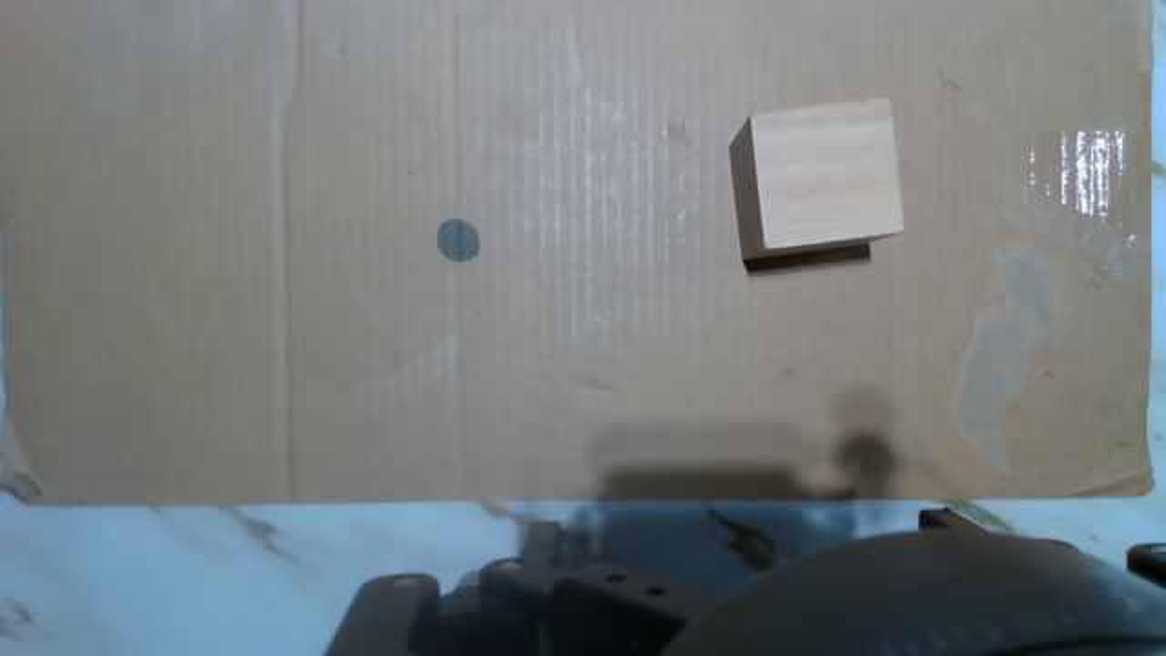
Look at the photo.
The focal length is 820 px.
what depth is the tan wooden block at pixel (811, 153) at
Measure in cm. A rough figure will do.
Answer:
36cm.
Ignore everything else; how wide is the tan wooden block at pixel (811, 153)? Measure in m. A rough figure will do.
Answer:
0.07m.
